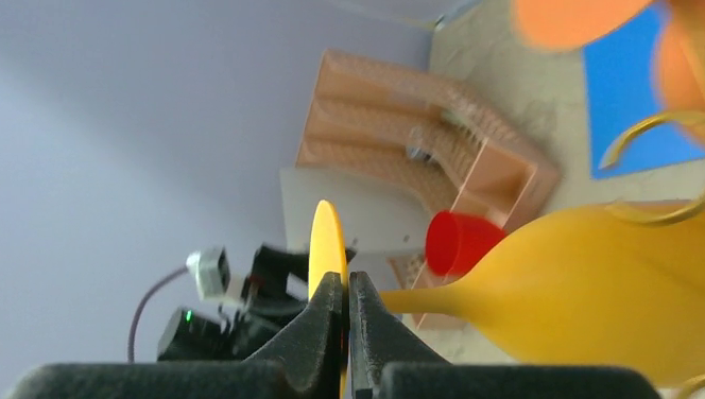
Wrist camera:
Estimate depth: the point at (81, 120).
[A] 48.9 cm
[B] 82.1 cm
B

Estimate depth: the point at (213, 177).
[A] 43.1 cm
[B] 89.6 cm
[C] 10.0 cm
[D] 20.7 cm
B

Estimate depth: the point at (384, 209).
[A] 81.3 cm
[B] 135.2 cm
[C] 48.9 cm
A

Estimate depth: the point at (668, 271).
[A] 7.4 cm
[B] 16.2 cm
B

Estimate depth: the point at (43, 99).
[A] 174.4 cm
[B] 36.8 cm
[C] 80.2 cm
[D] 379.4 cm
C

Estimate depth: the point at (473, 230).
[A] 55.2 cm
[B] 208.0 cm
[C] 85.9 cm
[D] 133.7 cm
A

